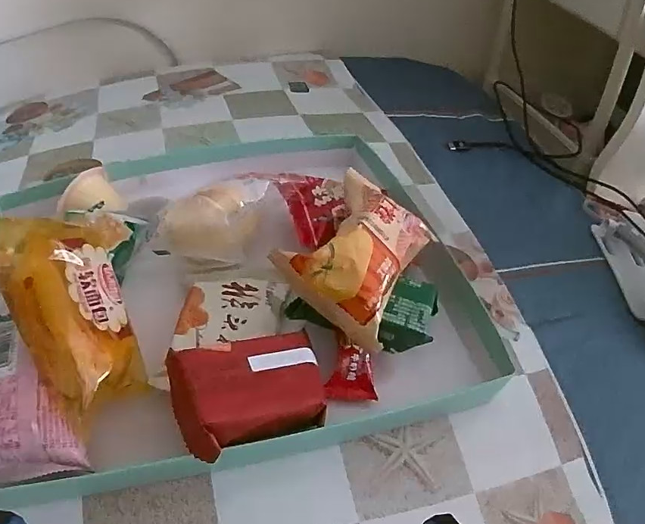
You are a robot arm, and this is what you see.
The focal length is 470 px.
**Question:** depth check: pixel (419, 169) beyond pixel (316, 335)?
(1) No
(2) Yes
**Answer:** 2

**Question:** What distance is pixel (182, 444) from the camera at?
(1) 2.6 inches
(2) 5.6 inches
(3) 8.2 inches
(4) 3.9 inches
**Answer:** 3

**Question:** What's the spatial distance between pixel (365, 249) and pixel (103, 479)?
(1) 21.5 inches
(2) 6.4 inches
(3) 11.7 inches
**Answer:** 2

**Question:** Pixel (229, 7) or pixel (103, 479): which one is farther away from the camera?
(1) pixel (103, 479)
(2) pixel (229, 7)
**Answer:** 2

